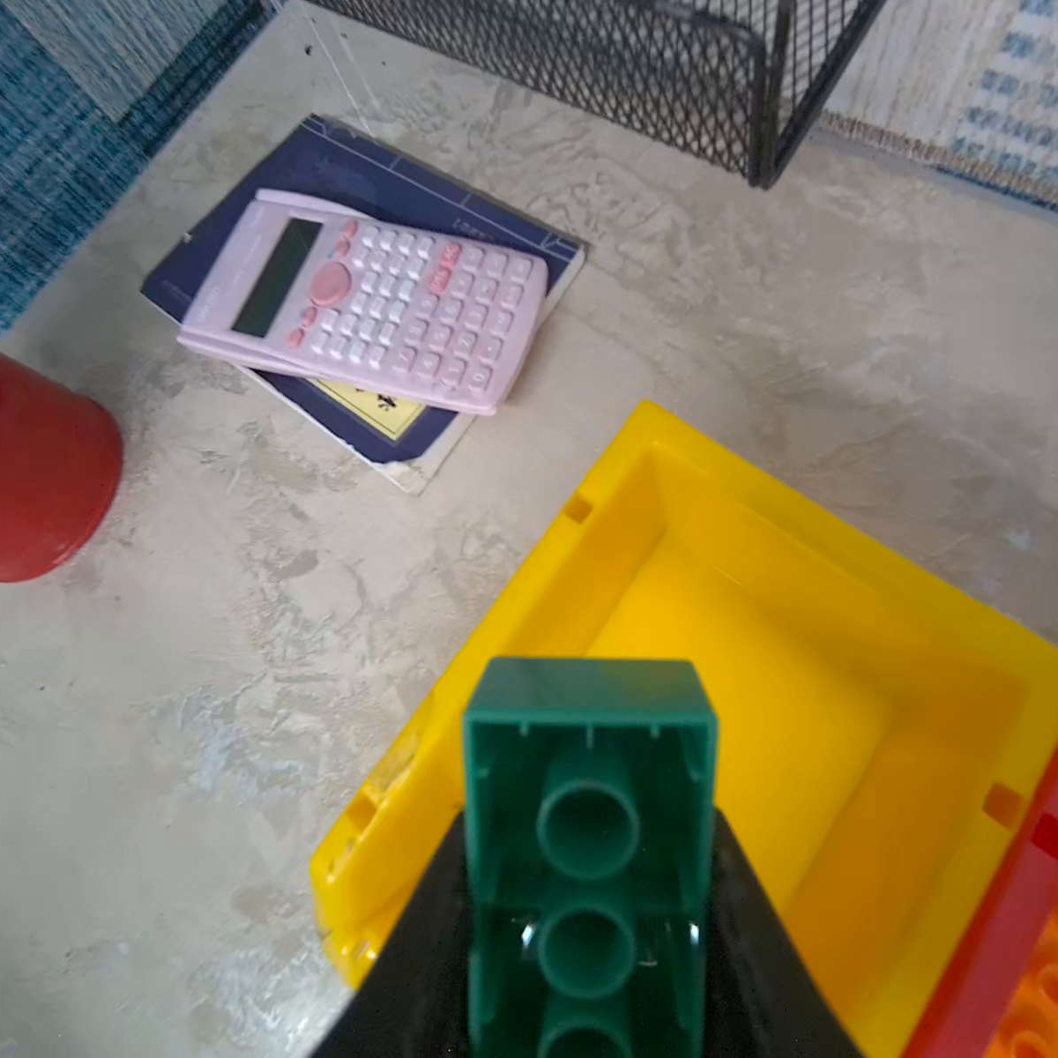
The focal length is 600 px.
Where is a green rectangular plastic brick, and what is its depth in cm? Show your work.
Pixel: (590, 740)
Opposite edges: (467, 857), (710, 857)
Span in pixels = 710 - 467 = 243 px
Real span ≈ 3.2 cm
Distance = focal length * real span / span in pixels = 600 * 3.2 / 243 = 7.9 cm
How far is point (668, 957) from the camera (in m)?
0.080
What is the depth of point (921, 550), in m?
0.215
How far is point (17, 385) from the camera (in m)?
0.248
